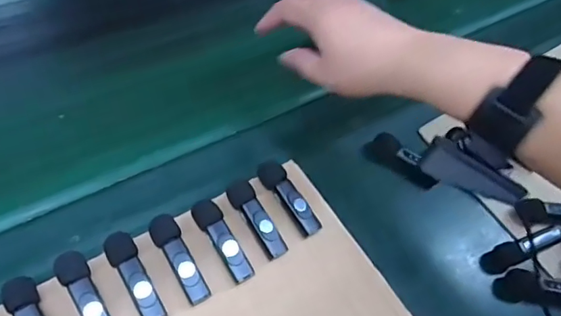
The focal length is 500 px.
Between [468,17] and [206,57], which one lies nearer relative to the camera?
[206,57]

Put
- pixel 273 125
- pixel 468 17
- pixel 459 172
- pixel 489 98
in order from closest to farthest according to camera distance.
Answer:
pixel 489 98 < pixel 459 172 < pixel 273 125 < pixel 468 17

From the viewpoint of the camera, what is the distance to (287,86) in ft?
1.535

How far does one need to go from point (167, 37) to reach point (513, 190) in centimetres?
33.8

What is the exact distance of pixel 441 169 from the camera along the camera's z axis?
363 millimetres

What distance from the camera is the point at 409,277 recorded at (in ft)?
1.543

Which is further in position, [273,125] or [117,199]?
[273,125]

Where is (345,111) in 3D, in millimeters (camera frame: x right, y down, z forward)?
(57, -41, 453)

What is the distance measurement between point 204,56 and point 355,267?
0.253 m

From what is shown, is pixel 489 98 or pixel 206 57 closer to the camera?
pixel 489 98

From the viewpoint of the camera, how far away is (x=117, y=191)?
39.8 centimetres

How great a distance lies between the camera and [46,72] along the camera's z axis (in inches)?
17.48

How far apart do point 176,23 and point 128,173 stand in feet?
0.588

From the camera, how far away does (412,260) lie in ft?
1.537

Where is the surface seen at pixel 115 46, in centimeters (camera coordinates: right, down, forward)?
(-16.0, -10.8, 47.9)

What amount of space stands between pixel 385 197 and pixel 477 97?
160mm

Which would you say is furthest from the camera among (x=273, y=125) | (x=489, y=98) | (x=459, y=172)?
(x=273, y=125)

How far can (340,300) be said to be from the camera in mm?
355

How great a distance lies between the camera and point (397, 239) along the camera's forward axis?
0.468 metres

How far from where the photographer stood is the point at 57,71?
1.470ft

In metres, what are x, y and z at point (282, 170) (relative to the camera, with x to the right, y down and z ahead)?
(0.001, 0.009, 0.385)

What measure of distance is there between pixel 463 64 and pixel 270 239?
0.174 meters

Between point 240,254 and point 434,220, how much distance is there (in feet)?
0.658
